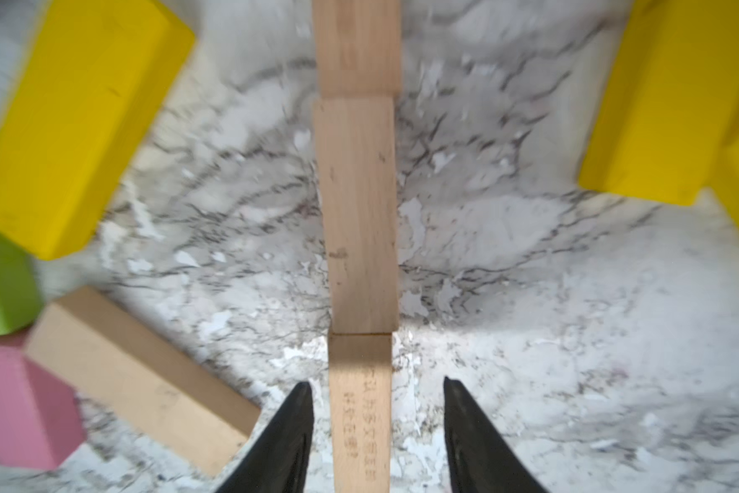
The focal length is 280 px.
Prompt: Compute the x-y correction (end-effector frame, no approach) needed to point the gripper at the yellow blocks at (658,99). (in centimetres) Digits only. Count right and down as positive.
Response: [8.3, -8.5]

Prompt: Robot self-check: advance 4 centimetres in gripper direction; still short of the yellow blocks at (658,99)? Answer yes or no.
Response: No.

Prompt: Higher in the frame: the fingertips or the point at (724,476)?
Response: The fingertips.

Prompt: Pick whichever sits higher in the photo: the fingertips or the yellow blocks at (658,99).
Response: The yellow blocks at (658,99).

